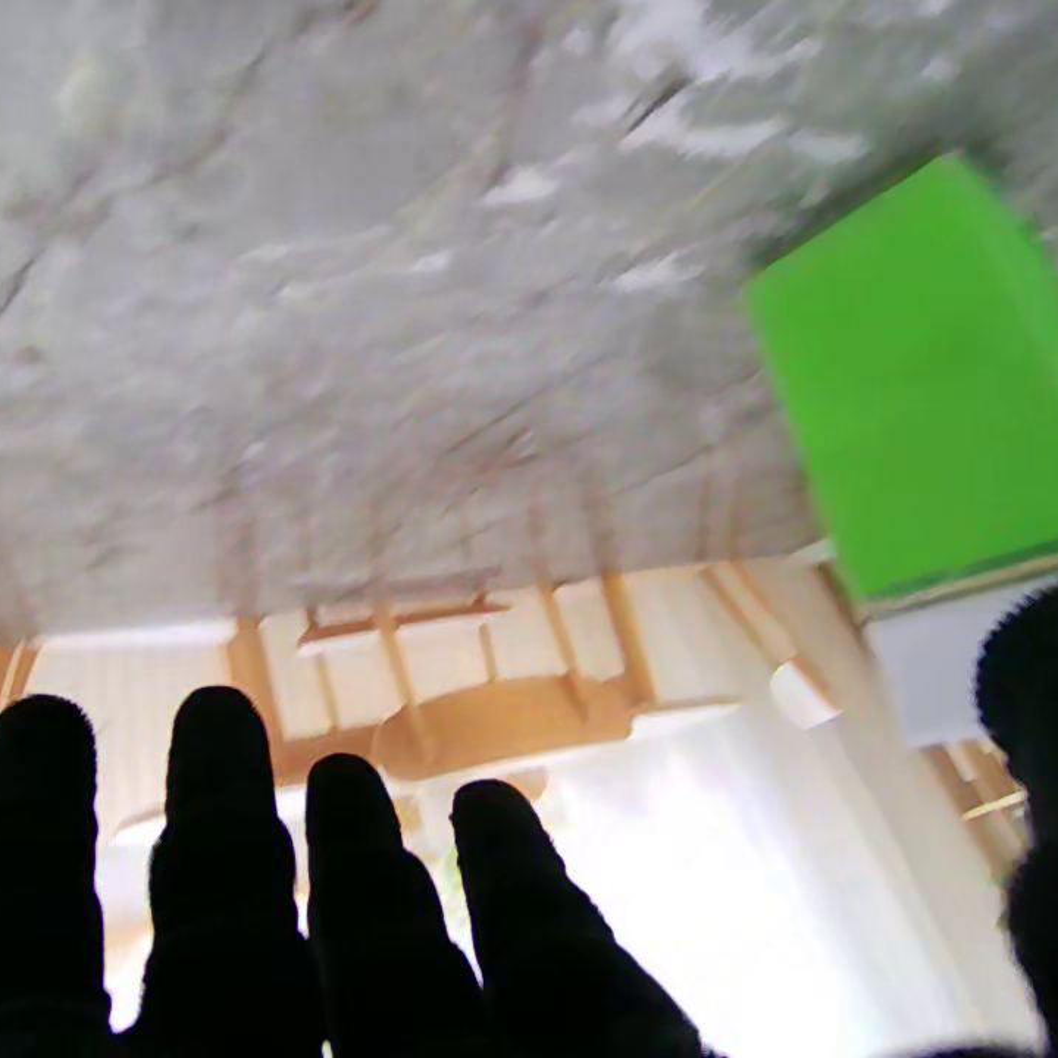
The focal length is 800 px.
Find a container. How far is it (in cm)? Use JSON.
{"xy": [951, 381], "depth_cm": 18.0}
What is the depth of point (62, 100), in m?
0.14
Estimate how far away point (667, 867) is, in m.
0.50
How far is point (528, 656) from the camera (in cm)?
57.5
